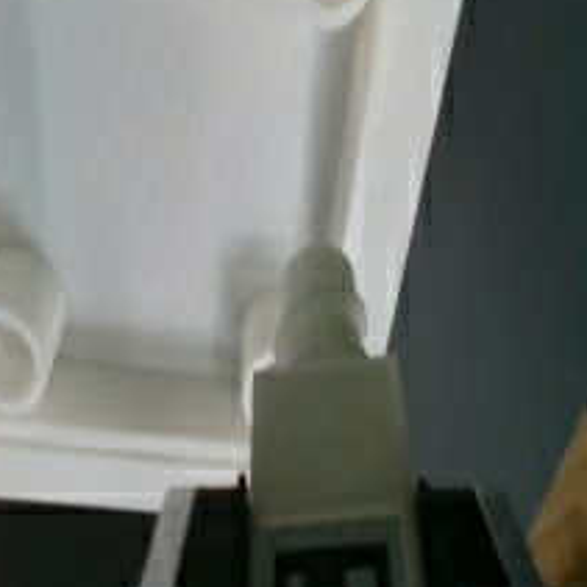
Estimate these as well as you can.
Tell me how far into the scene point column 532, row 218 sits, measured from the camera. 0.213 m
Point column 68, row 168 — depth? 0.181 m
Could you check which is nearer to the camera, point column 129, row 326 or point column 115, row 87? point column 115, row 87
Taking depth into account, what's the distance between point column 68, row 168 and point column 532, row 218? 0.211 m
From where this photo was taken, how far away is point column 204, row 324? 0.211 m
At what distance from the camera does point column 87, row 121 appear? 0.175 m
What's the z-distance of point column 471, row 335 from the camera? 0.235 m
